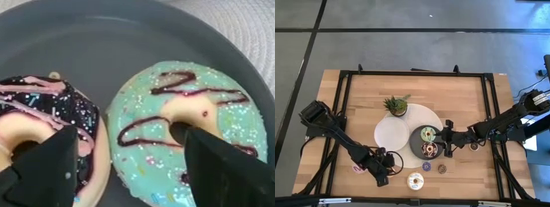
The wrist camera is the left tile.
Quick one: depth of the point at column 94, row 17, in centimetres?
21.8 cm
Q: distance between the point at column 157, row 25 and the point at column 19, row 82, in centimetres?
10.5 cm
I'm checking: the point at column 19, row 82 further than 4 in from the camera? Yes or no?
yes
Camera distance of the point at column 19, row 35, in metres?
0.201 m
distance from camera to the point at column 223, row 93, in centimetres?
17.3 cm
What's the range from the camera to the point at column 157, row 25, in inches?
8.7 in
